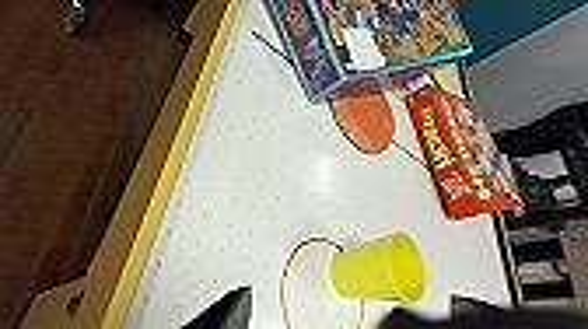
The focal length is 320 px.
Whats the length of the yellow cup
I need it in mm. Just the number.
Answer:
97
In this picture, how far from the camera is the yellow cup? I need it in mm. Just the number.
Answer:
315
Give me the width of the yellow cup, please. I need it in mm. Just the number.
Answer:
58
